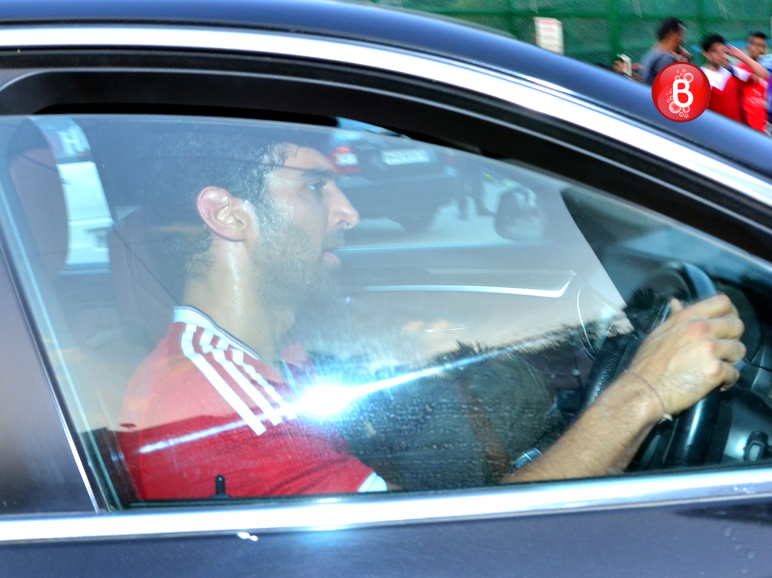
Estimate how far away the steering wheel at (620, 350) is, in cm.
123.1
